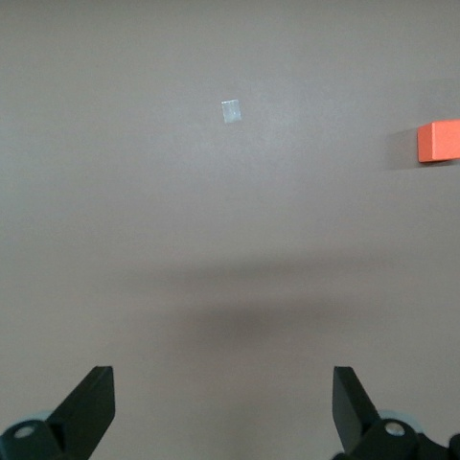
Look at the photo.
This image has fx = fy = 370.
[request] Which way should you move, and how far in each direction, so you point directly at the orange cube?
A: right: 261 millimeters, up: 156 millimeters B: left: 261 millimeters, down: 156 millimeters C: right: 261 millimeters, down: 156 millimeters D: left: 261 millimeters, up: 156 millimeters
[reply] A
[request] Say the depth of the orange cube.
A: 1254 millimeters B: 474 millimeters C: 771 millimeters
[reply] B
